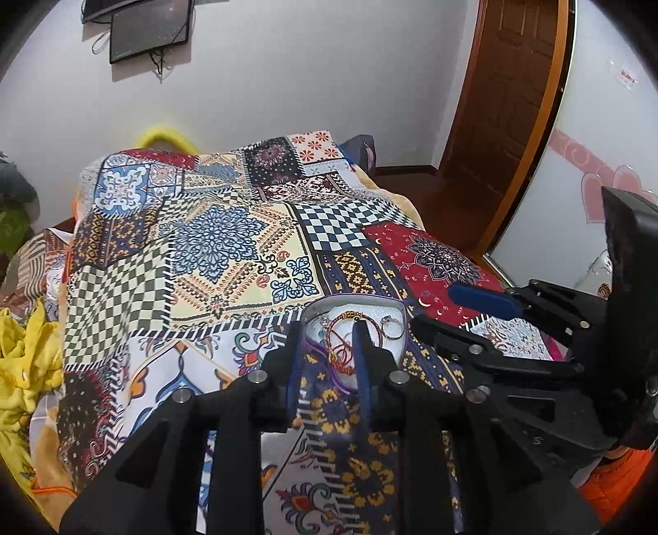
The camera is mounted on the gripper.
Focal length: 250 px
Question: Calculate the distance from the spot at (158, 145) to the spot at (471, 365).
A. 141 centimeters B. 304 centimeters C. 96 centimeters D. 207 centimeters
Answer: A. 141 centimeters

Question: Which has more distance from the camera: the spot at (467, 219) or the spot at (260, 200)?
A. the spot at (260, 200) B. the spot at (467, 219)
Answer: B. the spot at (467, 219)

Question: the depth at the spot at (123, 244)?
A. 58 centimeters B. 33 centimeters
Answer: B. 33 centimeters

